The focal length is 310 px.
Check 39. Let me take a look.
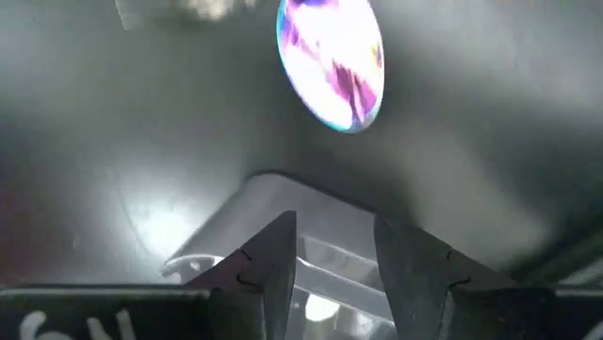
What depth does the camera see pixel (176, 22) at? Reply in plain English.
15.0cm.
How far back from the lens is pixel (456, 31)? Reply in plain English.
13.8cm or so.
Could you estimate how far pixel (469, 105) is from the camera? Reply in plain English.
That's 15.1cm.
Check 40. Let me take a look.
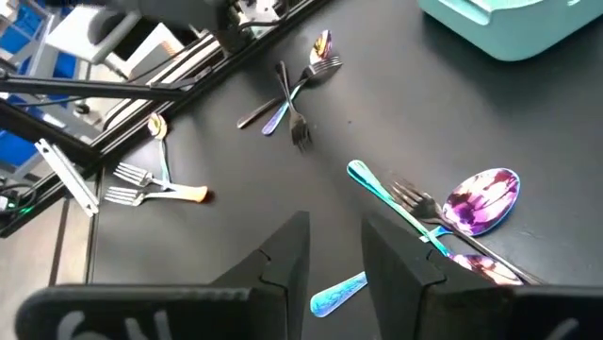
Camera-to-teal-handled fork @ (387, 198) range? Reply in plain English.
That's 30.3cm.
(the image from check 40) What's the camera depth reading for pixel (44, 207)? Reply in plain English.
Somewhere near 62.0cm.
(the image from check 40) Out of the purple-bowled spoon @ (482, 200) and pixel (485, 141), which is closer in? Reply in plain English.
That's the purple-bowled spoon @ (482, 200).
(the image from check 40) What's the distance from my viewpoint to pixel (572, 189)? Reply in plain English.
Roughly 23.9cm.
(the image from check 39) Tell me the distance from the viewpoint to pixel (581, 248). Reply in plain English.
Close to 17.3cm.
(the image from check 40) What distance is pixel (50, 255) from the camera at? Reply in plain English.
Close to 206.4cm.
